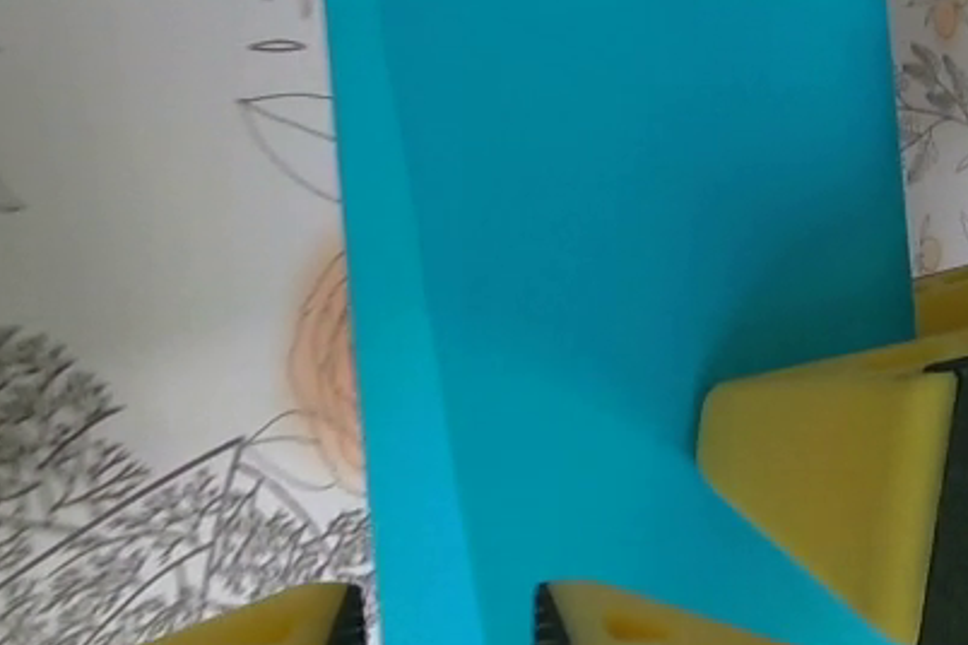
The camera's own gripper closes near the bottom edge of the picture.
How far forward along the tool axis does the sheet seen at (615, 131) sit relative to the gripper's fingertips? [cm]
6.8 cm

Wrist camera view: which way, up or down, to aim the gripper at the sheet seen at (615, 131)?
Up

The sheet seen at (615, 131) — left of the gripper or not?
No

